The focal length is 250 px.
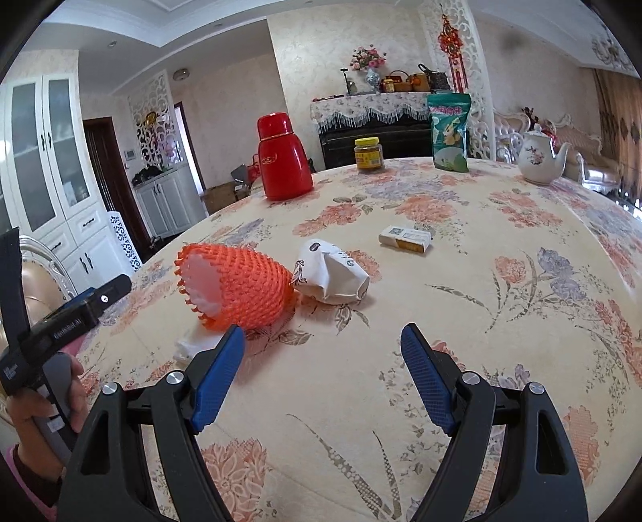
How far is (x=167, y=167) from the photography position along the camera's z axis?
2.72 m

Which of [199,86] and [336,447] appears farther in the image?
[199,86]

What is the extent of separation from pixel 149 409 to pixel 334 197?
1.838 ft

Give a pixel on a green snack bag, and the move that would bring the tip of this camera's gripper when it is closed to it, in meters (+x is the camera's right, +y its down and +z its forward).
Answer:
[450,133], offset (0.360, -0.414, 0.437)

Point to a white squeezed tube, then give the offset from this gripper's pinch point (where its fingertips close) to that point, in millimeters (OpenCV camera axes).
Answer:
[197, 341], offset (-118, 34, 71)

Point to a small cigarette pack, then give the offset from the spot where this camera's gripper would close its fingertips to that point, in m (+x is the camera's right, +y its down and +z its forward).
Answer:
[406,238], offset (0.108, -0.072, 0.182)

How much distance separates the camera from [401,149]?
2110mm

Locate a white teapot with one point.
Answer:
(540,159)

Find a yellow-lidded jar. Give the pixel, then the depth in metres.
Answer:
[368,155], 0.690 metres

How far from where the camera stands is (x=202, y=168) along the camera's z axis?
370.8cm

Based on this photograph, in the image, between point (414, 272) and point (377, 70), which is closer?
point (414, 272)

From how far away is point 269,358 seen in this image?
0.674 ft

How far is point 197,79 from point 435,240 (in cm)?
440.2

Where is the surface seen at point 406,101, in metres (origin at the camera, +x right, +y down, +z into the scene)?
(0.829, -1.631, 1.977)

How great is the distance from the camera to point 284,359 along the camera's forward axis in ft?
0.66

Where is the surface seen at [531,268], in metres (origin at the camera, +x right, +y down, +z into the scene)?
(0.253, 0.004, 0.223)

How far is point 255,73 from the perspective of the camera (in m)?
2.92

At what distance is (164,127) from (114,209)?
128.0 centimetres

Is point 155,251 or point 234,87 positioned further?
point 234,87

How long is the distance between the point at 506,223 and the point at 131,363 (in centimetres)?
57.7

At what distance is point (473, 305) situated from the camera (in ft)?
0.68

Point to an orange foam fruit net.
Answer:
(237, 287)

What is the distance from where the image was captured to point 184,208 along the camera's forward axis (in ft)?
9.23
